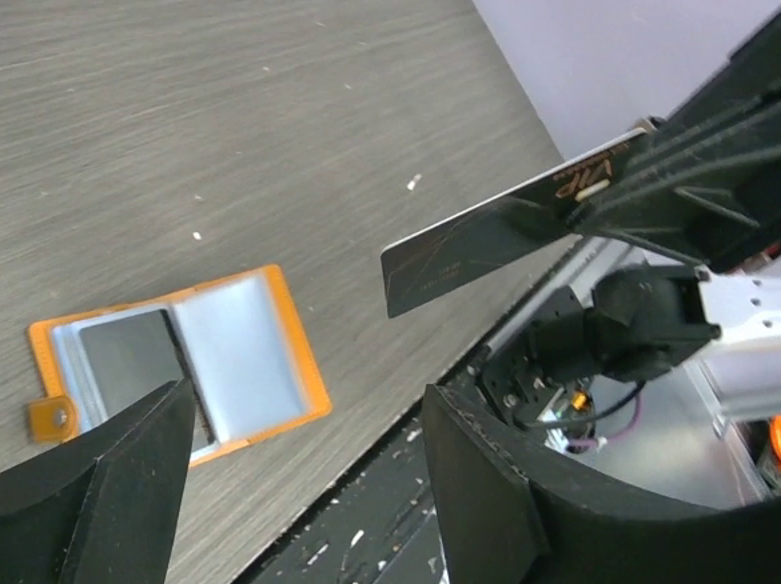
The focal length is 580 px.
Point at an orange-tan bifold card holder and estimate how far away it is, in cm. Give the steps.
Location: (215, 334)
Endpoints: (29, 415), (308, 346)
Span in pixels = √((308 - 29)² + (415 - 346)²) = 287 px
Real span ≈ 16.2 cm
Distance = focal length × real span / span in pixels = 580 × 16.2 / 287 = 32.7 cm
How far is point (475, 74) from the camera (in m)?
0.647
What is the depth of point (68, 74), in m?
0.367
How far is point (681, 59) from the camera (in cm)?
61.9
